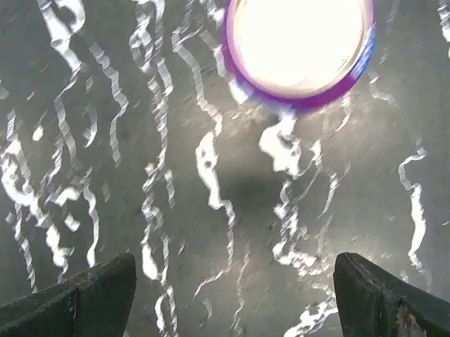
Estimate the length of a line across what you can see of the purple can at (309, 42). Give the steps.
Physical size ≈ 6.2 cm
Edges: (222, 42), (374, 42)
Size in the image = 374 - 222 = 152 px
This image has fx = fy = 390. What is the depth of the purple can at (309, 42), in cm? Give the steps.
Depth = focal length · physical size / size in the image = 390 · 6.2 / 152 = 15.9 cm
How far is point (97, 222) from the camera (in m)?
0.29
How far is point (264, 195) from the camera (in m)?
0.28
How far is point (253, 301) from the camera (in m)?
0.30
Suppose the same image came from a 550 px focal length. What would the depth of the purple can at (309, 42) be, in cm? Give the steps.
Depth = focal length · physical size / size in the image = 550 · 6.2 / 152 = 22.4 cm
